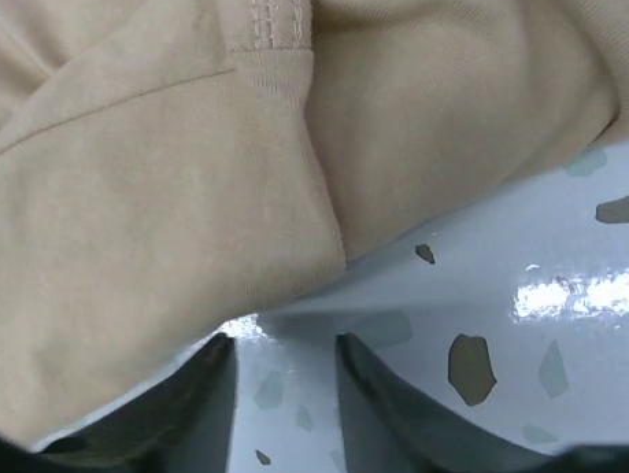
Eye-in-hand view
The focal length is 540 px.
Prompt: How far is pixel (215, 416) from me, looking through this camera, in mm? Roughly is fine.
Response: about 108 mm

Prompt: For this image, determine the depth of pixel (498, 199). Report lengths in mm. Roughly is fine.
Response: about 136 mm

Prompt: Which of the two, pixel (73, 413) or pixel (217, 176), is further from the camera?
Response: pixel (73, 413)

